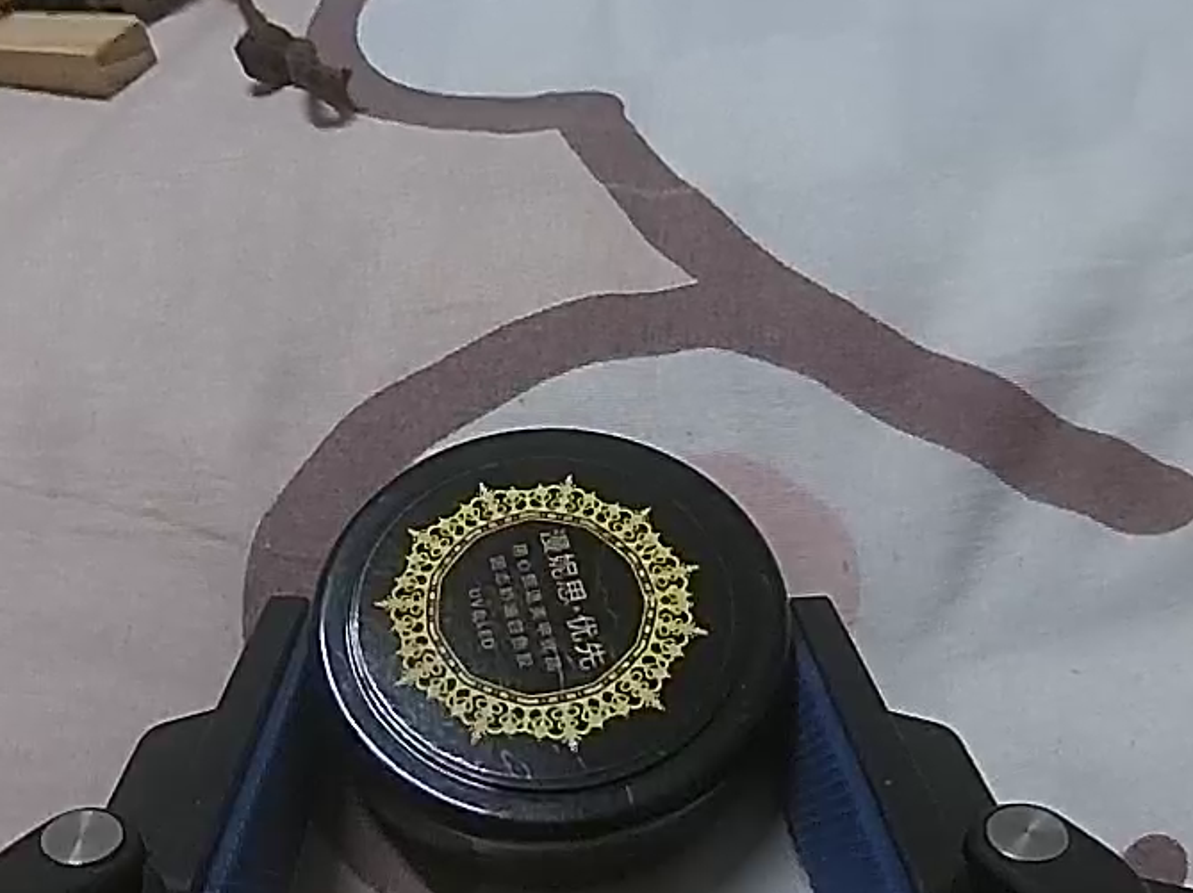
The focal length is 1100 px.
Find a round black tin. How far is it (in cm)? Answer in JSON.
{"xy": [553, 639], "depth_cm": 10.3}
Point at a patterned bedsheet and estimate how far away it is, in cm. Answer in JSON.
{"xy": [1079, 122], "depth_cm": 15.8}
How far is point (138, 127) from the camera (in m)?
0.217
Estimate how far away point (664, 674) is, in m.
0.100
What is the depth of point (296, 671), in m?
0.102
